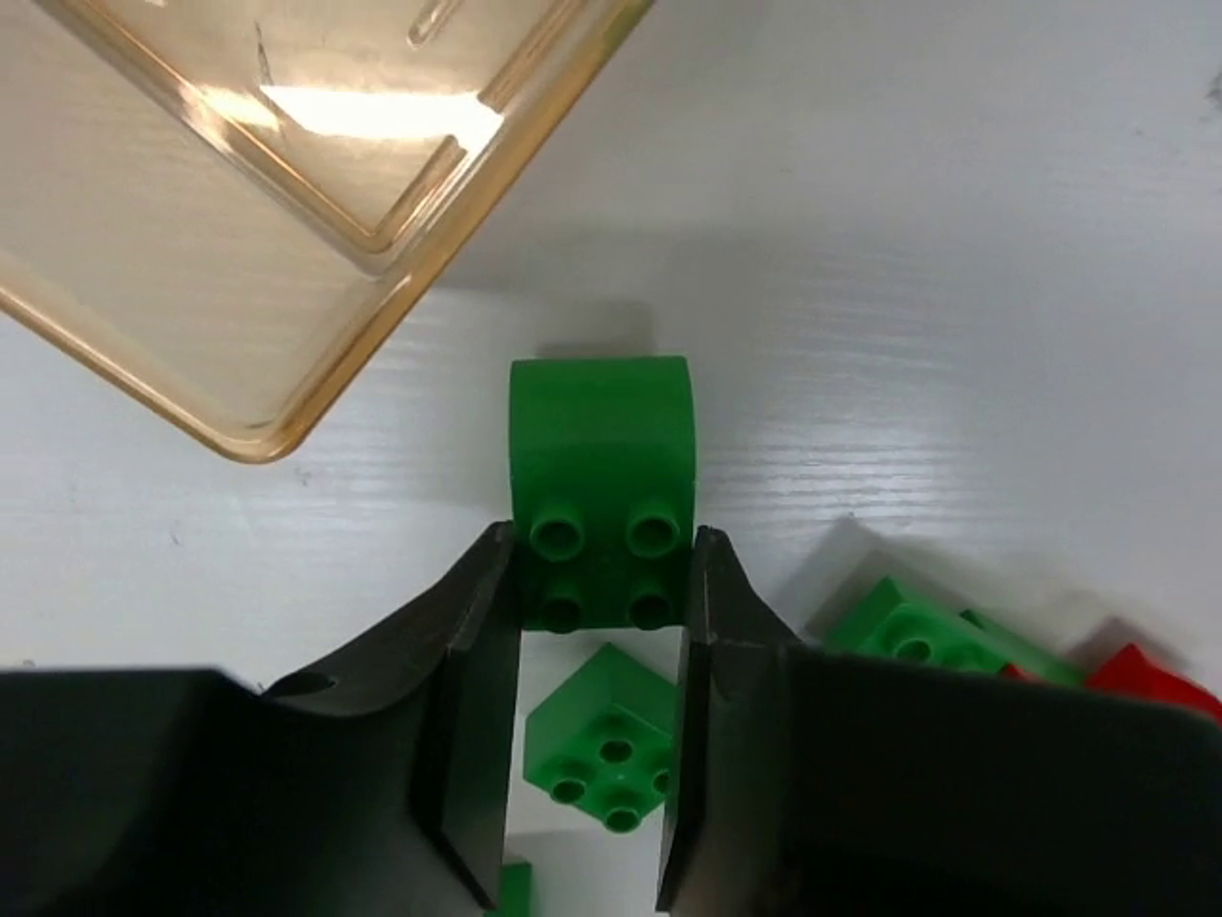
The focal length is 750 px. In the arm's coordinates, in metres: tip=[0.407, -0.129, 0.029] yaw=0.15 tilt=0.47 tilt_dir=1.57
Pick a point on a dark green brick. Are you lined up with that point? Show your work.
Dark green brick: pixel (602, 478)
Where the gripper would land: (580, 549)
Gap right in the picture ≈ 0.004 m
Gap up in the picture ≈ 0.024 m
Picture right, in the arm's axes = (cos(yaw), sin(yaw)) = (cos(0.15), sin(0.15)) = (0.989, 0.149)
Picture up, in the arm's axes = (-sin(yaw), cos(yaw)) = (-0.149, 0.989)
Move = gap right × picture right + gap up × picture up = 0.004 × (0.989, 0.149) + 0.024 × (-0.149, 0.989) = (0.000, 0.024) m
Goal = tip + move = (0.407, -0.129) + (0.000, 0.024) = (0.407, -0.105) m
Length of the move = √(0.000² + 0.024²) = 0.024 m
Lined up (within 0.02 m)? 0.024 ≥ 0.02, so no
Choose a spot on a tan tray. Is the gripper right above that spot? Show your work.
Tan tray: pixel (287, 191)
Where the gripper would land: (580, 549)
Gap right in the picture ≈ -0.051 m
Gap up in the picture ≈ 0.067 m
Picture right, in the arm's axes = (cos(yaw), sin(yaw)) = (cos(0.15), sin(0.15)) = (0.989, 0.149)
Picture up, in the arm's axes = (-sin(yaw), cos(yaw)) = (-0.149, 0.989)
Move = gap right × picture right + gap up × picture up = -0.051 × (0.989, 0.149) + 0.067 × (-0.149, 0.989) = (-0.060, 0.059) m
Goal = tip + move = (0.407, -0.129) + (-0.060, 0.059) = (0.347, -0.070) m
Length of the move = √((-0.060)² + 0.059²) = 0.084 m
Lined up (within 0.02 m)? 0.084 ≥ 0.02, so no
